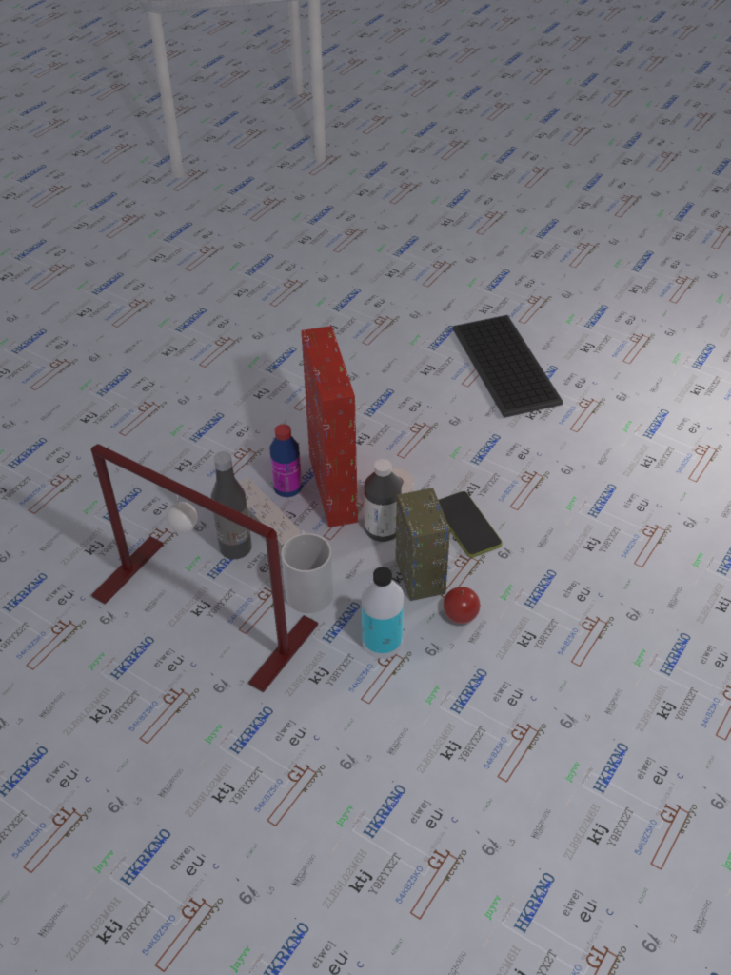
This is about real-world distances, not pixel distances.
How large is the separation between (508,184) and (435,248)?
1.152 ft

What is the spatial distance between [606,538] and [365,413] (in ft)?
1.836

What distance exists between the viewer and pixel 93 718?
176.8 centimetres

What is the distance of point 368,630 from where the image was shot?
1.798 meters

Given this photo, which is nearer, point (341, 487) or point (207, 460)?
point (341, 487)

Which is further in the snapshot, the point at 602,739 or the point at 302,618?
the point at 302,618

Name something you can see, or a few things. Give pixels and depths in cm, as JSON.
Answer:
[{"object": "box", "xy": [422, 544], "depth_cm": 181.7}]

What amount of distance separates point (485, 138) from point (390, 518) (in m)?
1.473

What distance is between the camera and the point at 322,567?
1.831 m

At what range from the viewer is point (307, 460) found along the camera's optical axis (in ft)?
7.100

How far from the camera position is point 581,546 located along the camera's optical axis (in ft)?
6.580

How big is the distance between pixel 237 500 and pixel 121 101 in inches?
70.07

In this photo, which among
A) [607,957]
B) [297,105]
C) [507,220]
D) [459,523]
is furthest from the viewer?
[297,105]

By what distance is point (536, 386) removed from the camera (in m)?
2.282

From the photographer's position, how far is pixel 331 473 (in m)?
1.940

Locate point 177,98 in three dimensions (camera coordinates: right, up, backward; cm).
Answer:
(-54.4, 112.5, -318.3)

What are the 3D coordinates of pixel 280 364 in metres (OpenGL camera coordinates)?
(-0.183, 0.265, -2.365)

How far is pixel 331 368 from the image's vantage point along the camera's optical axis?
6.127 feet
